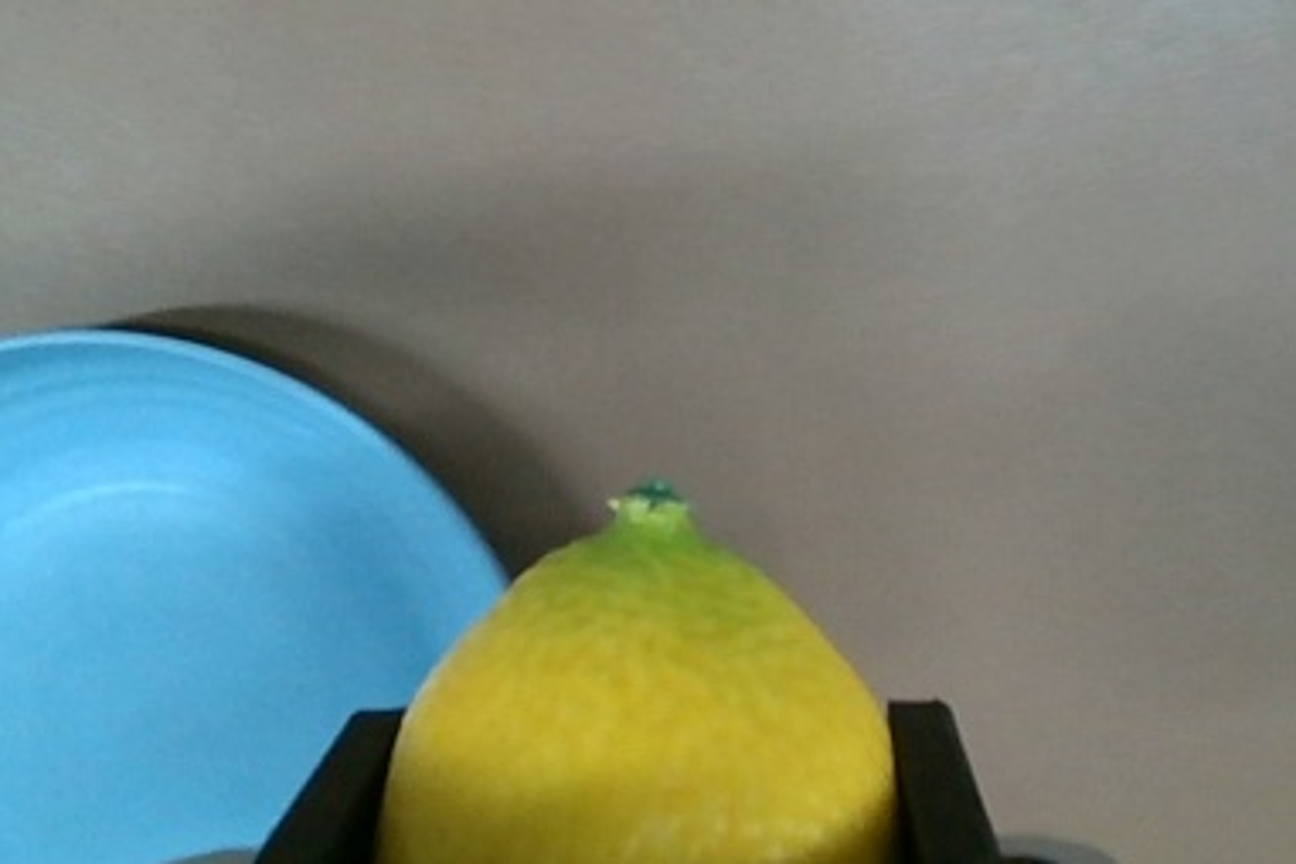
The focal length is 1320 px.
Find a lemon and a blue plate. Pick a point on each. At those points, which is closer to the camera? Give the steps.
Lemon: at (634, 858), depth ≈ 11.9 cm
Blue plate: at (42, 620), depth ≈ 30.2 cm
Depths: 11.9 < 30.2
Closer: lemon
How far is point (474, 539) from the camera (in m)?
0.282
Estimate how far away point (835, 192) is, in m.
0.291
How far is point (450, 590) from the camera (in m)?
0.289
